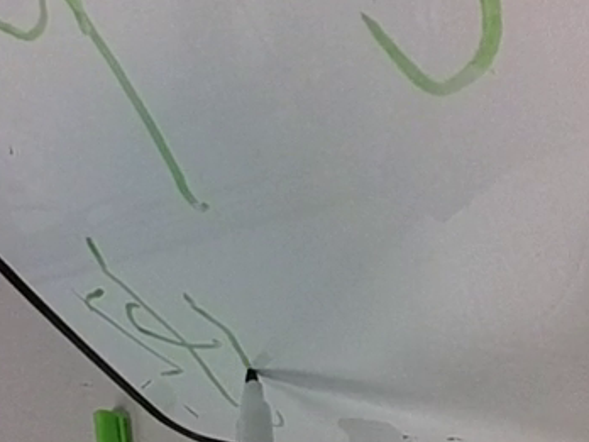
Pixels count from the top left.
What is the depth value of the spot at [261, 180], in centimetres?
I'd say 9.1 centimetres.
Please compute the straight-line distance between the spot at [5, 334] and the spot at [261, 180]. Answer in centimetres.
About 32.8 centimetres apart.
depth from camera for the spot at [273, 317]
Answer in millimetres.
119 millimetres, roughly.
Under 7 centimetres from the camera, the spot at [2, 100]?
no
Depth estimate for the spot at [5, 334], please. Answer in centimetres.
Around 34.9 centimetres.
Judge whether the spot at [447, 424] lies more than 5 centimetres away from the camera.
yes
